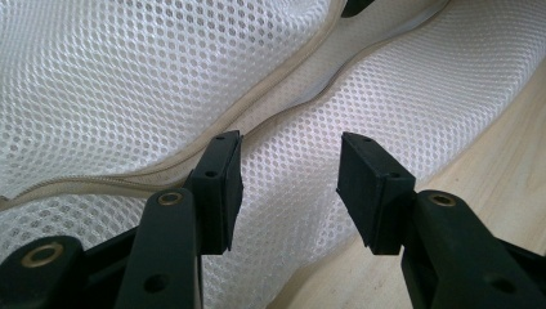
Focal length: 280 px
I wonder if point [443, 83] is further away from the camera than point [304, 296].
yes
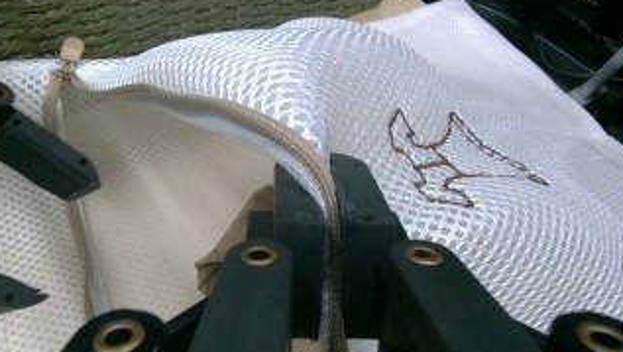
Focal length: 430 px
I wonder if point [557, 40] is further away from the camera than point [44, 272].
yes
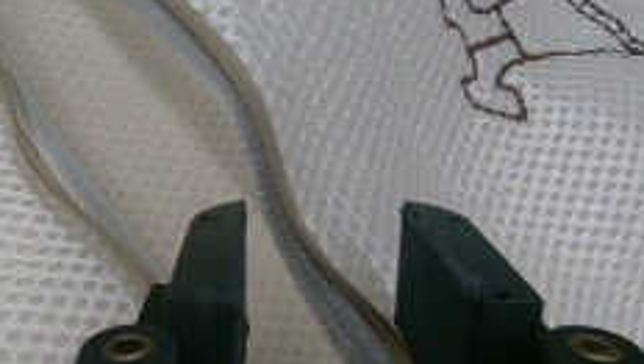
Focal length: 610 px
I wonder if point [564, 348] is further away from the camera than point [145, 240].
no
